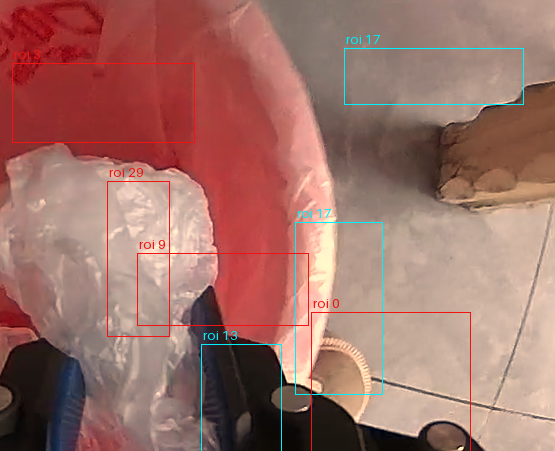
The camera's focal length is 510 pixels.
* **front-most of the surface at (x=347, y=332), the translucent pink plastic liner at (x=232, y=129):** the translucent pink plastic liner at (x=232, y=129)
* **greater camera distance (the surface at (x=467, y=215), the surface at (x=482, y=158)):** the surface at (x=467, y=215)
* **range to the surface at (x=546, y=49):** 483mm
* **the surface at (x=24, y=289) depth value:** 93mm
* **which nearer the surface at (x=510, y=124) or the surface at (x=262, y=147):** the surface at (x=262, y=147)
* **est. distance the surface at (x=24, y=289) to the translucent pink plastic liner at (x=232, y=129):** 110mm
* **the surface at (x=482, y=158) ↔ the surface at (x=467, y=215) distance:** 100mm
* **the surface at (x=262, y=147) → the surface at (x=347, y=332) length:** 302mm
